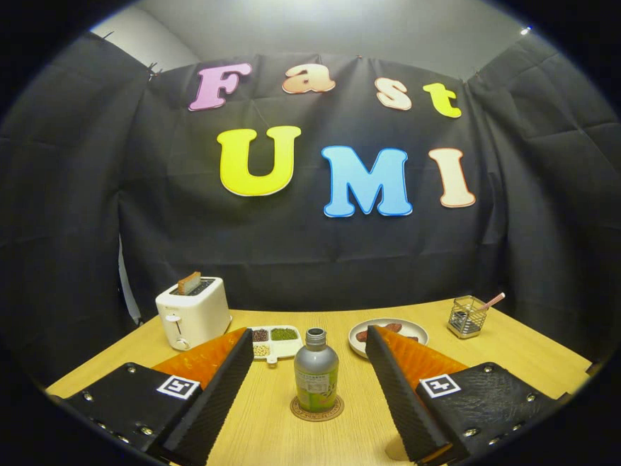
[INFO] farther item, the white toaster at (194,311) vs the divided white dish at (275,341): divided white dish
[INFO] viewer distance to the plate at (359,345) (cm): 47.1
[INFO] the small bottle at (316,374) z distance from camera (cm): 21.4
[INFO] pixel (281,171) z-depth (cm): 77.6
[INFO] distance from the small bottle at (316,374) to the plate at (359,345) (cm): 30.4
